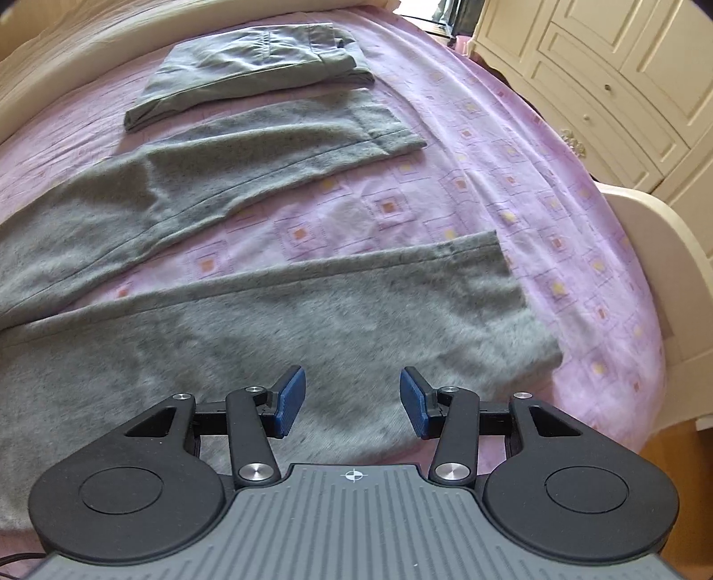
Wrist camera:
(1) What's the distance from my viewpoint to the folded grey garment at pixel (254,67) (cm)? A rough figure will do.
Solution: Depth: 33 cm.
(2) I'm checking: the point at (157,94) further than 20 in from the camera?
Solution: nope
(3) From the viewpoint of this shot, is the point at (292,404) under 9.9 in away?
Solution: yep
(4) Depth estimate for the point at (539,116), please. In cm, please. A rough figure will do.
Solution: Maybe 37 cm.
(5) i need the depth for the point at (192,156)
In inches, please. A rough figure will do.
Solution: 11 in from the camera.
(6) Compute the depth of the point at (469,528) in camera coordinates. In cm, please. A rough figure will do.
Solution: It's about 4 cm away.
